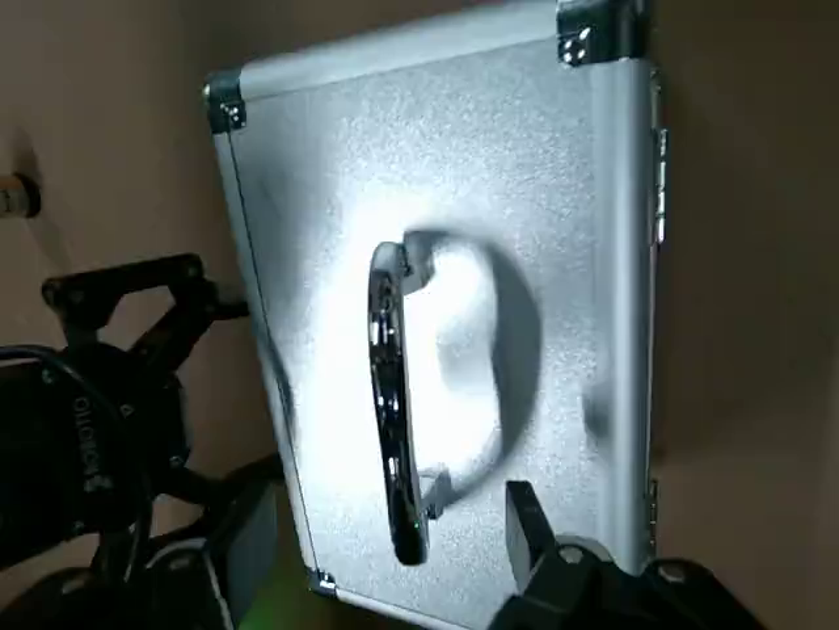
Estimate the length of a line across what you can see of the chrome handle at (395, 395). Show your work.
Actual size ~ 10.6 cm
Opposite edges: (382, 243), (410, 566)
Size in the image = sqrt((410 - 382)**2 + (566 - 243)**2) = 324 px
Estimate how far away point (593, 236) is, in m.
0.15
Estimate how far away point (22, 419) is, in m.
0.21
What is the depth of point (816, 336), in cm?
26.7
